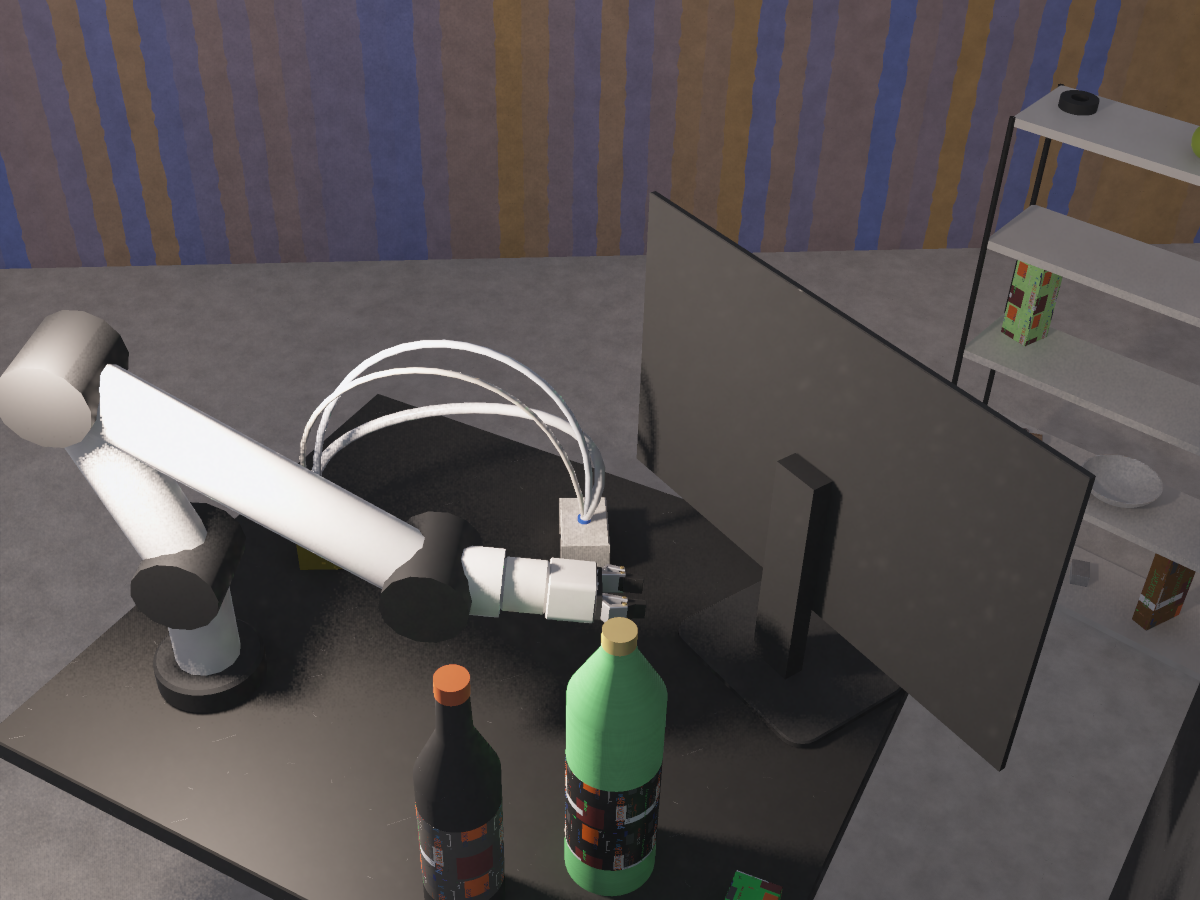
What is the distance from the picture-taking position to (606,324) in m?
3.716

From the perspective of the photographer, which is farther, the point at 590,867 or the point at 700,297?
the point at 700,297

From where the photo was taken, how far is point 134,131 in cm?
365.8

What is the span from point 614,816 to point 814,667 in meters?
0.385

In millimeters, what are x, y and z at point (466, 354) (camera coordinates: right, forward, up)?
(-348, 3586, 249)

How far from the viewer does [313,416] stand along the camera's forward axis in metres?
1.479

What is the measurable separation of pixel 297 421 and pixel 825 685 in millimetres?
2102

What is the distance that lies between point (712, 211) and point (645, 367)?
2451 millimetres

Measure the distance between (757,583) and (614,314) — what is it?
86.24 inches

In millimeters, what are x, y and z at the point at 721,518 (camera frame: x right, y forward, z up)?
(138, 1560, -78)

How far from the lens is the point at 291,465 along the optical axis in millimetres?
1324

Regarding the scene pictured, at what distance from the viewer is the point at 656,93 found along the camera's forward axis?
146.22 inches

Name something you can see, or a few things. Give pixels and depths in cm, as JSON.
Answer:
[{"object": "monitor", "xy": [846, 502], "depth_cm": 135.7}]

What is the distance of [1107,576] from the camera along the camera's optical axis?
2.942 m

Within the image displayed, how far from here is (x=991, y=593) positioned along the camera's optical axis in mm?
1227

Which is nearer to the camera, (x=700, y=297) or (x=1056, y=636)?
(x=700, y=297)

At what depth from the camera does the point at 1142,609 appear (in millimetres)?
2805

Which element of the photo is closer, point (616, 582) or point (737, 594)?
point (616, 582)
